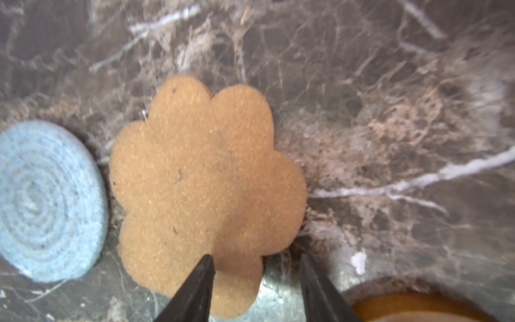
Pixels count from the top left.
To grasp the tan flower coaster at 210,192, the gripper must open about 0.117 m.
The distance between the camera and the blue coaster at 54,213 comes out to 0.122 m.
